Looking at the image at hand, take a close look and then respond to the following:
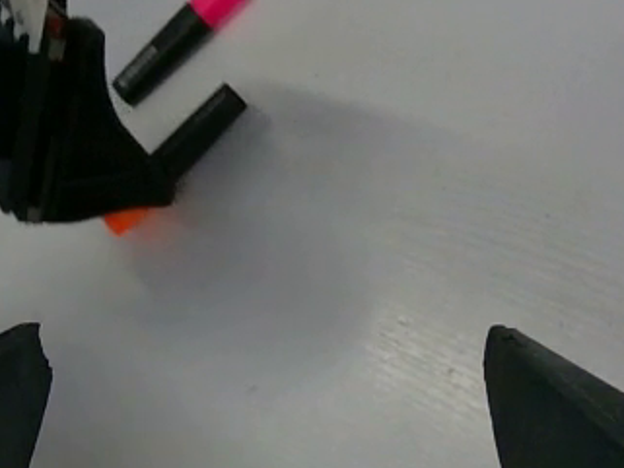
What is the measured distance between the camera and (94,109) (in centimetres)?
35.3

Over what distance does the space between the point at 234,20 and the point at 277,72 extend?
58mm

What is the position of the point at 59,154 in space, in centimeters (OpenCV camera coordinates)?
(-11.6, -3.7, 34.8)

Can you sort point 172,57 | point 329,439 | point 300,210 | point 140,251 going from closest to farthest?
point 329,439 < point 300,210 < point 140,251 < point 172,57

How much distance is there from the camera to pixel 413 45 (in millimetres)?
409

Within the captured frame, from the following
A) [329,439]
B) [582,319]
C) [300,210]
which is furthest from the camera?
[300,210]

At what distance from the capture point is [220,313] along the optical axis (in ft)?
1.311

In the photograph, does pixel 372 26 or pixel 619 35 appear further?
pixel 372 26

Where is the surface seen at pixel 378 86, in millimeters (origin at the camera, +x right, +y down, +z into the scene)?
(35, -79, 409)

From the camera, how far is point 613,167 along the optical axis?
1.104 feet

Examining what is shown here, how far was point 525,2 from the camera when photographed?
0.388 meters

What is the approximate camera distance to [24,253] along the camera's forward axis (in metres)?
0.483

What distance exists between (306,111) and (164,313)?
136 millimetres

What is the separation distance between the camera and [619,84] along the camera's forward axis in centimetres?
35.0

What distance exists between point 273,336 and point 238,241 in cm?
6.0

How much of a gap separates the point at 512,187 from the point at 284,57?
0.537ft

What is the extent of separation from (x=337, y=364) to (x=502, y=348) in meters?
0.225

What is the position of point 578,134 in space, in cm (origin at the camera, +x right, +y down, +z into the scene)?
(12.1, -4.5, 35.0)

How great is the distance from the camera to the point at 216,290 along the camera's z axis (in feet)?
1.333

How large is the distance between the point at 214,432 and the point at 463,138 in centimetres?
18.9

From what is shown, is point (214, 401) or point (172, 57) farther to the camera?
point (172, 57)

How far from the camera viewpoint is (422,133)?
38.6 cm

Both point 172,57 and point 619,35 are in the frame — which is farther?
point 172,57
